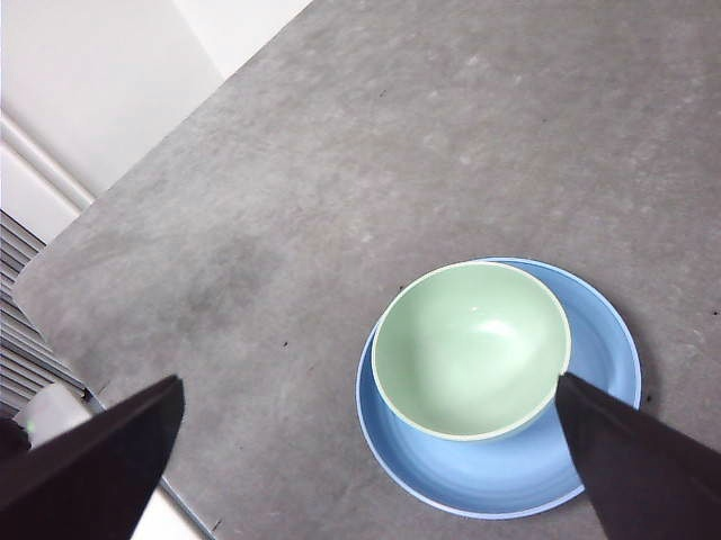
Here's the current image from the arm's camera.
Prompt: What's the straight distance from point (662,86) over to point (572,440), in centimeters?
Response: 50.6

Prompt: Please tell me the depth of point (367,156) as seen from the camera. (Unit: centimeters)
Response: 60.2

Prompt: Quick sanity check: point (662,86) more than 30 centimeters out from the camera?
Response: Yep

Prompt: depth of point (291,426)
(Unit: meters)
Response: 0.422

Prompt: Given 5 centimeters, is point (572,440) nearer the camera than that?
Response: Nope

